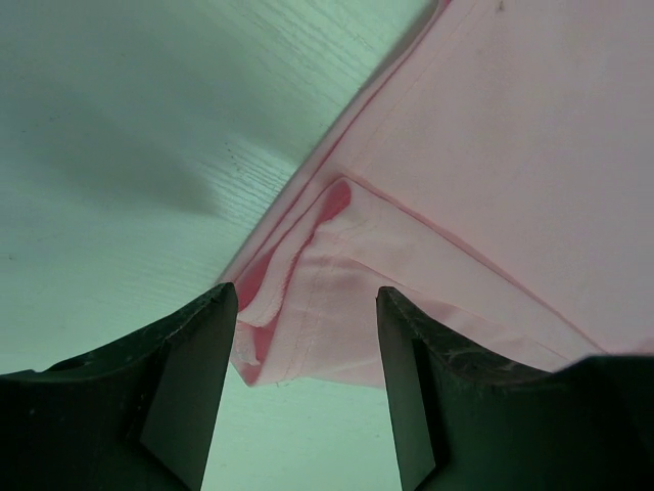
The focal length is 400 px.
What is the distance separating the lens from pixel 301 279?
0.20 meters

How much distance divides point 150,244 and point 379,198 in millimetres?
104

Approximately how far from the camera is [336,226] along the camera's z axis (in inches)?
7.50

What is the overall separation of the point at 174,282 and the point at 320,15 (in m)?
0.13

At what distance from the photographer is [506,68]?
6.64 inches

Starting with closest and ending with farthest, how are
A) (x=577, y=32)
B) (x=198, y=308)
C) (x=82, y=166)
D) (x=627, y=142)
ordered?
(x=198, y=308) < (x=82, y=166) < (x=577, y=32) < (x=627, y=142)

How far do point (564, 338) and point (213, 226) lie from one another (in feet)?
0.98

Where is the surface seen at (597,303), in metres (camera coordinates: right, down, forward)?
(0.214, 0.041, 0.306)

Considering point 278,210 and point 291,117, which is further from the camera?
point 278,210

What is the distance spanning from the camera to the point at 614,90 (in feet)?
0.63

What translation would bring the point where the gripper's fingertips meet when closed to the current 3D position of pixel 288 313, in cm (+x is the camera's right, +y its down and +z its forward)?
(-1.0, 1.6, 5.5)

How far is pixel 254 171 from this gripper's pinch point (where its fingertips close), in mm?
55

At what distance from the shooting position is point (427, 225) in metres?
0.21

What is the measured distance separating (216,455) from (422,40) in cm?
28.3

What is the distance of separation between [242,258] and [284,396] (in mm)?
118

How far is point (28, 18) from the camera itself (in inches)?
4.61

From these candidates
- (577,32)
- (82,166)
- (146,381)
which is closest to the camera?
(146,381)

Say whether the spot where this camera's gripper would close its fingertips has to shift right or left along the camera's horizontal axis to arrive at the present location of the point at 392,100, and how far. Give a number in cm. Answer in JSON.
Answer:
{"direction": "right", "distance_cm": 3.5}

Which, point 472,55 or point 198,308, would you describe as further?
point 472,55

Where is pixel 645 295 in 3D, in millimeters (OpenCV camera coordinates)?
(263, 37, 320)

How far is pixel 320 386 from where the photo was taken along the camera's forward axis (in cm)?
26.6

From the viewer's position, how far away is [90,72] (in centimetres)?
12.9

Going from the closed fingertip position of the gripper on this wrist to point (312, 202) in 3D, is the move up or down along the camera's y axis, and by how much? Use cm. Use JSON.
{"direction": "up", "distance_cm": 3.8}

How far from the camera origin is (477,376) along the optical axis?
2.57 inches

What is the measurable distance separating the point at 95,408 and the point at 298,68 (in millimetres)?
128

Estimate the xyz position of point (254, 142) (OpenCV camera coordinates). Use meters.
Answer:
(-0.025, -0.042, 0.158)

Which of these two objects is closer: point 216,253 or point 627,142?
point 216,253
